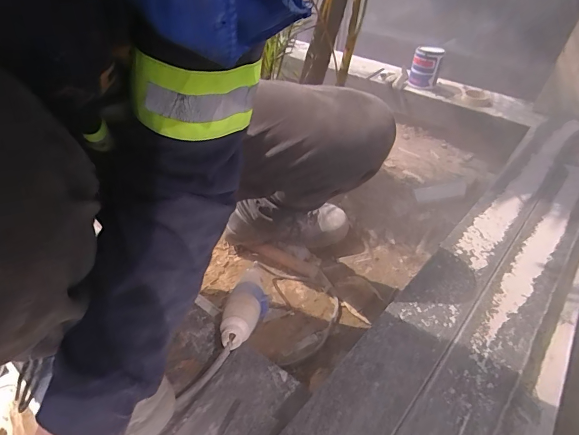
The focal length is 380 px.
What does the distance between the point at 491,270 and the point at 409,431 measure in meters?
0.32

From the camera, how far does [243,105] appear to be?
28.1 cm

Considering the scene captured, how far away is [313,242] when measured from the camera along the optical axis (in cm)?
88.2

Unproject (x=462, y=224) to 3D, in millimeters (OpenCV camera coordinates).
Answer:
(319, 13, 695)

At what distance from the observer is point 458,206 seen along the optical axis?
3.306 feet

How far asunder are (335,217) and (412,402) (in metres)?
0.50

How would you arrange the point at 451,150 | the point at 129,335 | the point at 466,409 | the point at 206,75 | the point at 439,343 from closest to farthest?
the point at 206,75 → the point at 129,335 → the point at 466,409 → the point at 439,343 → the point at 451,150

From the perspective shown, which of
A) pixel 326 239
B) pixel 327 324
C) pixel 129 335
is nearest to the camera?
pixel 129 335

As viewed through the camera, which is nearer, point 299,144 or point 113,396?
point 113,396

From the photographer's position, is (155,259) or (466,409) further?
(466,409)

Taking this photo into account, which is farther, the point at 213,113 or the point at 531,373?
the point at 531,373

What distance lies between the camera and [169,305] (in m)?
0.29

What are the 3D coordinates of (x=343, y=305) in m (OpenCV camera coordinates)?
(0.113, 0.182, 0.784)

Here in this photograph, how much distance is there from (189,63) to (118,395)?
228 millimetres

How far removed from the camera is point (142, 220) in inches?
10.95

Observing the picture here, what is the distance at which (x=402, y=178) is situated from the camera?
1.21 m

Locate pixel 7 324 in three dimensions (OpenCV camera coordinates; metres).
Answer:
(-0.116, 0.044, 0.155)

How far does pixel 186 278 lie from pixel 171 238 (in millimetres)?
34

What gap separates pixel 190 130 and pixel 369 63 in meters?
1.48

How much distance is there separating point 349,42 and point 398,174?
19.27 inches

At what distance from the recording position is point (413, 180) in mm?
1219

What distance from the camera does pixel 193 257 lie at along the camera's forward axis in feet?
0.96

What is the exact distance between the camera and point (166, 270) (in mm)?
282
